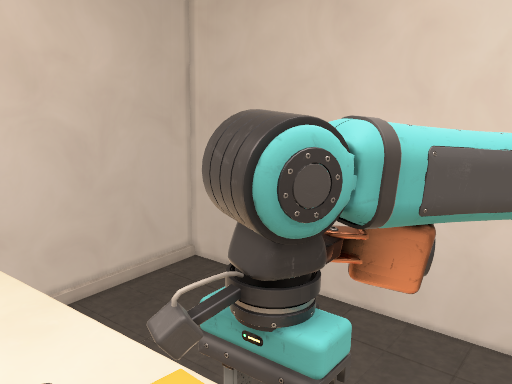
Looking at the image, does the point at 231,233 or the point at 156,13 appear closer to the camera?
the point at 156,13

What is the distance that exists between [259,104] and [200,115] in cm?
51.7

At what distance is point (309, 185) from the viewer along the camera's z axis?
11.53 inches

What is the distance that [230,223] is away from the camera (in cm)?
330.9

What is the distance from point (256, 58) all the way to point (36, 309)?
2.247 metres

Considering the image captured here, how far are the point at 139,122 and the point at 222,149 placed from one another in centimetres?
282.7

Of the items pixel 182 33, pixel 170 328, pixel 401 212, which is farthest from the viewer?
pixel 182 33

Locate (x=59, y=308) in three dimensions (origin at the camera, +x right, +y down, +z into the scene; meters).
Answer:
(-0.421, 0.250, 1.024)

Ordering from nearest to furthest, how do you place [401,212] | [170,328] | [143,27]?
[170,328] → [401,212] → [143,27]

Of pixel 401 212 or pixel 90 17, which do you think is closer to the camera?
pixel 401 212

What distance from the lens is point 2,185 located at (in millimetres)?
2399

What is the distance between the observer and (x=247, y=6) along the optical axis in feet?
9.550

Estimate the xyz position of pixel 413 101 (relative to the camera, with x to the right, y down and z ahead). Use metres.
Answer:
(0.792, -0.455, 2.403)

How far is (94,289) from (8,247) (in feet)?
1.971

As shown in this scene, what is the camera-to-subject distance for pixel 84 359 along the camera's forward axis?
2.763 feet

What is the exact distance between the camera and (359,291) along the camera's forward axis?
2.782 m

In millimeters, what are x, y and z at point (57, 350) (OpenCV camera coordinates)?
(-361, 288, 868)

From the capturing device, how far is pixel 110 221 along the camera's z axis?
2.959m

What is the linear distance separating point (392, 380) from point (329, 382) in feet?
6.586

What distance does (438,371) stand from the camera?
2.191m

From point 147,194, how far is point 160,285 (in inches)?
23.68

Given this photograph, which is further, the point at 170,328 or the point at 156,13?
the point at 156,13

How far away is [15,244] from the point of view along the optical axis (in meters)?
2.500
